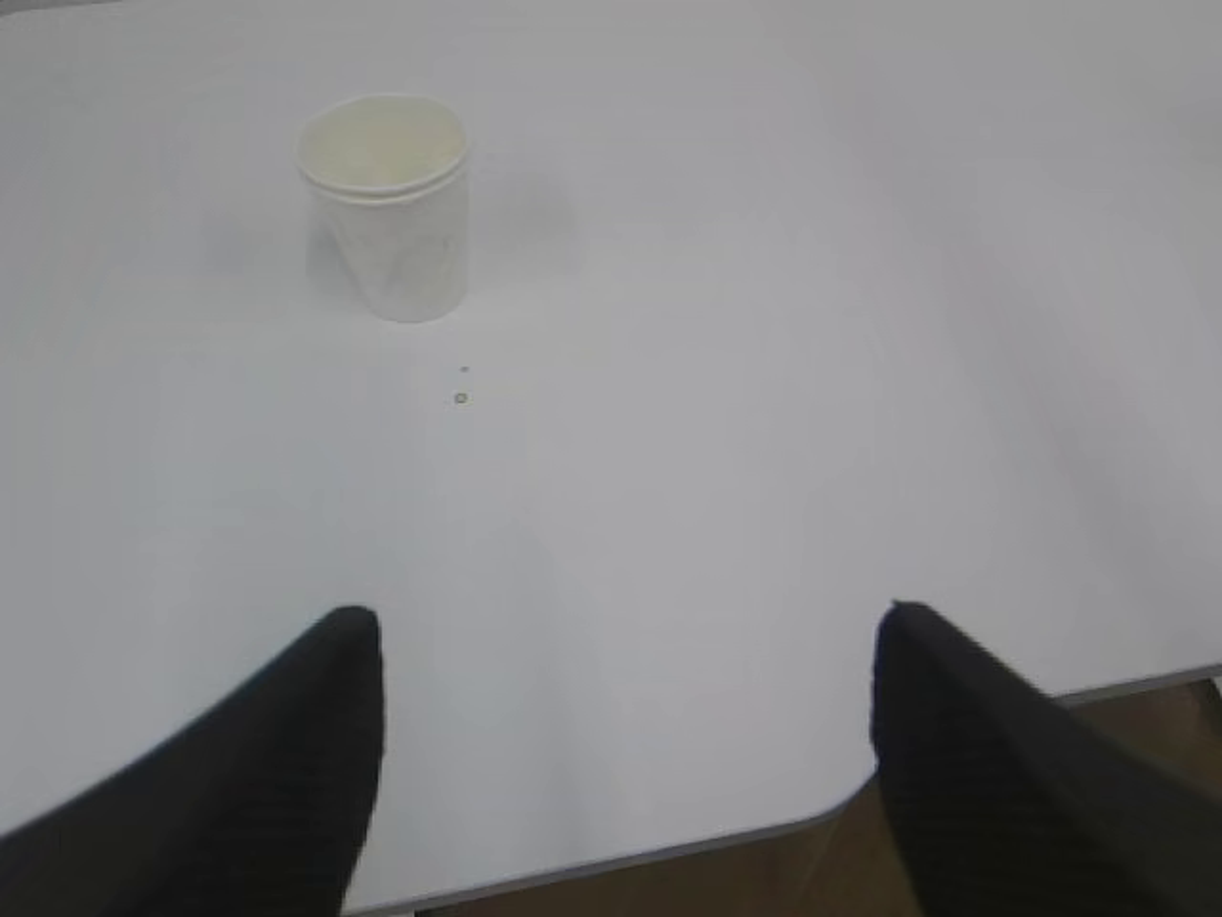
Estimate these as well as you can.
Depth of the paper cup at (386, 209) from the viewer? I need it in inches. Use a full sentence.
Looking through the camera, the paper cup at (386, 209) is about 15.9 in away.
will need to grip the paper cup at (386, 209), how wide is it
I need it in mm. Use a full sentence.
Measured across, the paper cup at (386, 209) comes to 67 mm.
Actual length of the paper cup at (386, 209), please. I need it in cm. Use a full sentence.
Based on the photo, the length of the paper cup at (386, 209) is estimated at 10.3 cm.
